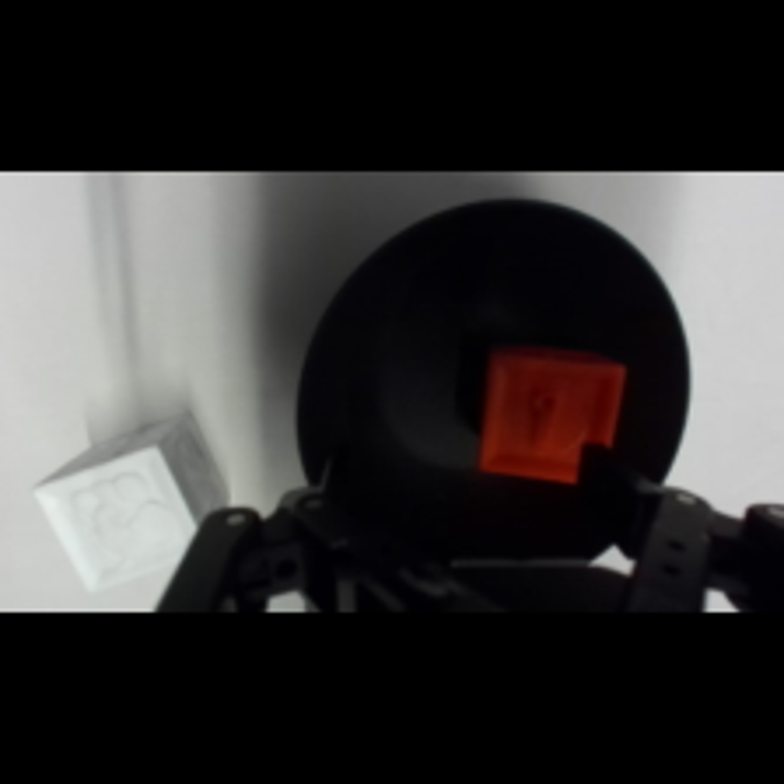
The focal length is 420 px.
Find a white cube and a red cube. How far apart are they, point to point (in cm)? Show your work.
White cube: pixel (131, 505), depth ≈ 18.0 cm
Red cube: pixel (551, 414), depth ≈ 19.5 cm
Gap in the image plane ≈ 18.9 cm
Depth gap = 19.5 − 18.0 = 1.5 cm
Total distance = √(gap in the image plane² + depth gap²) = √(18.9² + 1.5²) = 19.0 cm
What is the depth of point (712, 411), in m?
0.266
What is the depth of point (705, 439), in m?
0.269
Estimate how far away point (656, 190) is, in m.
0.233
